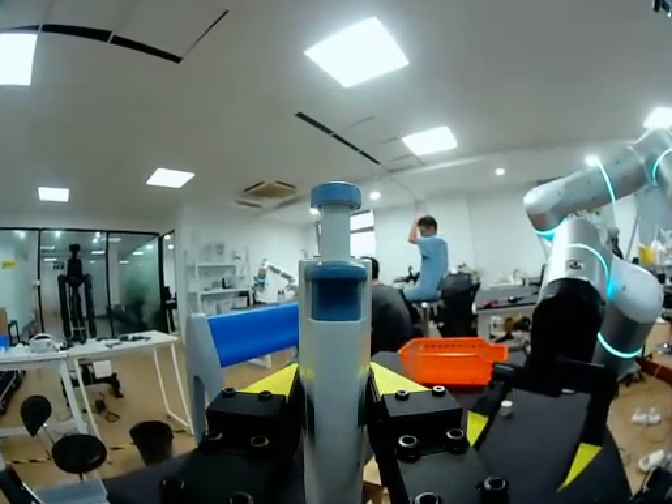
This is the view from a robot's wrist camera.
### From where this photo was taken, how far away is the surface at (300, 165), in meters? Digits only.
3.698

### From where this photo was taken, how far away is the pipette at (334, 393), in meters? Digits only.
0.075

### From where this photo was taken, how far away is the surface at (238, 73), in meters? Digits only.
1.742

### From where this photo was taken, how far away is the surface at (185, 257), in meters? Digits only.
4.360

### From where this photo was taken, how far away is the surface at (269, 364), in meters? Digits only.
3.088

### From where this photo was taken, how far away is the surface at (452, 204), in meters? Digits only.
5.174

